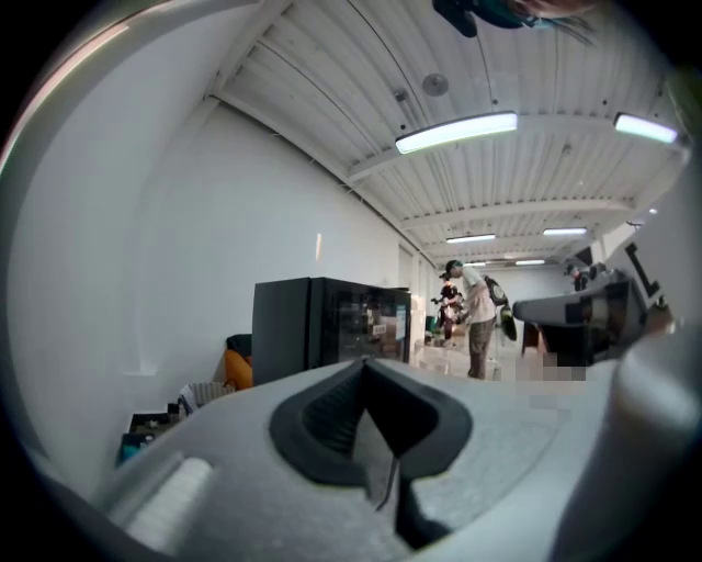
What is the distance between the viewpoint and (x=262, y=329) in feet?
1.400

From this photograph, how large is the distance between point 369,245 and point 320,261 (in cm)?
109.4

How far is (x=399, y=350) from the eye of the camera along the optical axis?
47.9cm

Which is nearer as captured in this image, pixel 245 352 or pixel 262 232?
pixel 245 352

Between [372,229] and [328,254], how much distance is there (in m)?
1.172

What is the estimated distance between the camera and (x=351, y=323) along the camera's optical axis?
1.062 ft

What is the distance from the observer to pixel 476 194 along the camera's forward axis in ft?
7.706

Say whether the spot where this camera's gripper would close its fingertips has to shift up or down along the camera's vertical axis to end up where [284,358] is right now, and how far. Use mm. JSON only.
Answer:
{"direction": "down", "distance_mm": 123}

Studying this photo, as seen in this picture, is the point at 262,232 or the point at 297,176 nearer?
the point at 262,232

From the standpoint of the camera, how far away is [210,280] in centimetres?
104.8

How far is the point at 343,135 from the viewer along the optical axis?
62.96 inches

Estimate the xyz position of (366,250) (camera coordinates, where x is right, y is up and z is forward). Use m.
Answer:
(0.183, 0.445, 2.682)

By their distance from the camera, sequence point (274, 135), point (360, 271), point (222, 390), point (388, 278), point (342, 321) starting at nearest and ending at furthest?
point (342, 321), point (222, 390), point (274, 135), point (360, 271), point (388, 278)

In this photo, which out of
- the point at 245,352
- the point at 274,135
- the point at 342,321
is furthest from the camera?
the point at 274,135

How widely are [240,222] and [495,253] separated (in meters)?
6.350

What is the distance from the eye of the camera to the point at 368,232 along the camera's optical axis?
2733mm

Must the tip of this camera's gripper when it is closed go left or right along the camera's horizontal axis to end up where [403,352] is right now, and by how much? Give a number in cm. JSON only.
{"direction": "right", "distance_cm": 14.6}

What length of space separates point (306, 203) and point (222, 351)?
1718 mm

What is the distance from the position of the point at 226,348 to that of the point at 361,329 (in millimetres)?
1408

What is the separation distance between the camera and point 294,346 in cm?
30.4

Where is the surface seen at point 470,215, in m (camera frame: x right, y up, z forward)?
(2.226, 1.214, 2.739)

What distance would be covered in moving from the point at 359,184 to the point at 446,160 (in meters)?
1.295

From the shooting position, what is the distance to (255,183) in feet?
4.276

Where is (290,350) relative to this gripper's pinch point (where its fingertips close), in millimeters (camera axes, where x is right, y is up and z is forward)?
(-144, -98, 203)

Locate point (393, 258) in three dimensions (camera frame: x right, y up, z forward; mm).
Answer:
(799, 414, 3461)

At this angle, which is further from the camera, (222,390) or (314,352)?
(222,390)

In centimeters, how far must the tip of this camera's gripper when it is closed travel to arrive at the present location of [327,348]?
18.2
